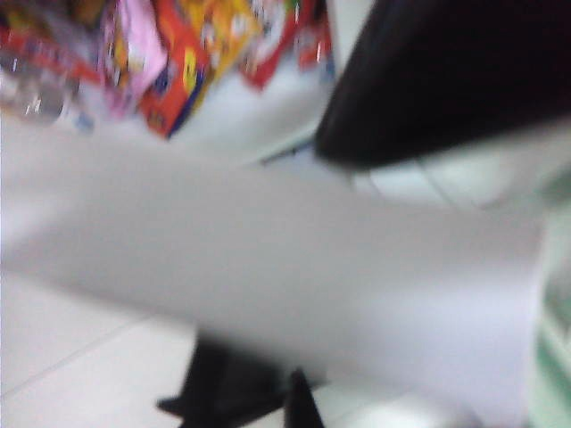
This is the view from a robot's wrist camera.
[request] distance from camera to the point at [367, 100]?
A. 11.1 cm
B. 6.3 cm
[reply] B
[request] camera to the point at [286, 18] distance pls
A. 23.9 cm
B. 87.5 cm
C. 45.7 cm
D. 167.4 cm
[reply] C
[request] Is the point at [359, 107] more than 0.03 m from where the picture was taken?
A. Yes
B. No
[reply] A
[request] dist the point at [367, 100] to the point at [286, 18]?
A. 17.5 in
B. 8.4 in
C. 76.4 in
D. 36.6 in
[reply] A
